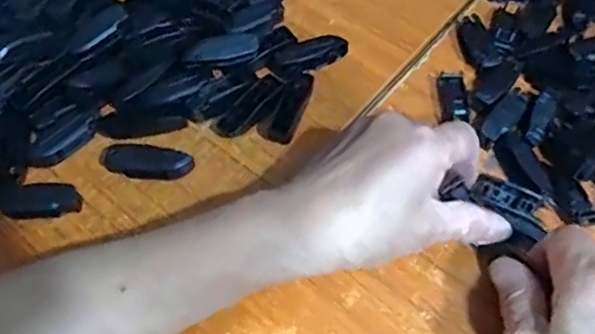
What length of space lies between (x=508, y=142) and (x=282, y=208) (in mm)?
174

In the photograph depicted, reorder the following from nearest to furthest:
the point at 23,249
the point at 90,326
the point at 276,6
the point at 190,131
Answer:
the point at 90,326, the point at 23,249, the point at 190,131, the point at 276,6

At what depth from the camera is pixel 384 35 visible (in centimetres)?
46.5

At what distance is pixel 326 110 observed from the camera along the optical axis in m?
0.422

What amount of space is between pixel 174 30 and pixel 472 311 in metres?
0.279

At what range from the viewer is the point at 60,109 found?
40.6cm

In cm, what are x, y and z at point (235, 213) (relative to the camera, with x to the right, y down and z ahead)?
(-3.3, 2.5, 31.9)

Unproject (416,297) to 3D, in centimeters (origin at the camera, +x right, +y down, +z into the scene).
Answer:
(7.0, 7.6, 35.5)

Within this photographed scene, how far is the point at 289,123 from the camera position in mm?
410

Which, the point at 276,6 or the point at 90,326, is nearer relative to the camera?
the point at 90,326

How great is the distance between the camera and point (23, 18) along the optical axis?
0.451m

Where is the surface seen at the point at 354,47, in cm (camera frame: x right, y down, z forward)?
(4.4, -9.1, 45.9)

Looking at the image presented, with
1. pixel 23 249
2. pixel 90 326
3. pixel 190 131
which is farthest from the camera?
pixel 190 131

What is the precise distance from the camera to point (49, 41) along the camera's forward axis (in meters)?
0.429

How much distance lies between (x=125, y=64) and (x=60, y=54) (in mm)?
46

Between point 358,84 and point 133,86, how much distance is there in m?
0.161

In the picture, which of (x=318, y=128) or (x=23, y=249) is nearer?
(x=23, y=249)

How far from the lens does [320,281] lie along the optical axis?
35.8cm

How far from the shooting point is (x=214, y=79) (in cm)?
42.6

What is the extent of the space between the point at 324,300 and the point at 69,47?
0.252m

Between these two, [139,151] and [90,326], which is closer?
[90,326]

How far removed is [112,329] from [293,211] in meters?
0.107

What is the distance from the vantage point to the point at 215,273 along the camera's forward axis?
1.000ft
